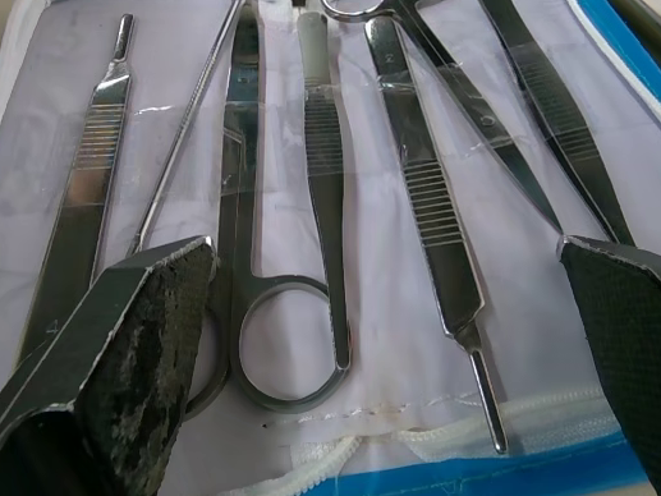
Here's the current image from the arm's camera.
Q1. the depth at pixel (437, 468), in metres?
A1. 0.084 m

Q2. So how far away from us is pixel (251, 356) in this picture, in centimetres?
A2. 9.6 cm

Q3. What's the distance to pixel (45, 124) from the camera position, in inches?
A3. 5.1 in

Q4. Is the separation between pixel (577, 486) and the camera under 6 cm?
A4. no

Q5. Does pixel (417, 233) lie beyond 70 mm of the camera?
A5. yes

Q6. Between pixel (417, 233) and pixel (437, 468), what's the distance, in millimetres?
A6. 46 mm

